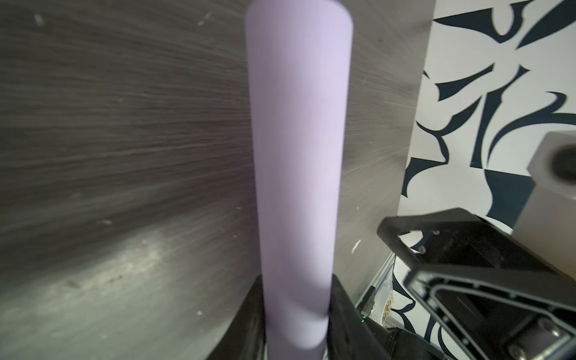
Input: Give the depth of the point at (x=327, y=327) relative to the camera. (in centimetres)
Output: 7.7
Input: Is the point at (x=177, y=130) in front of the point at (x=373, y=334), as seen from the camera? Write 1 for yes and 0 for no.
Output: 1
Input: what is distance of the point at (x=414, y=112) to the camera
(in centimetres)
Output: 48.6
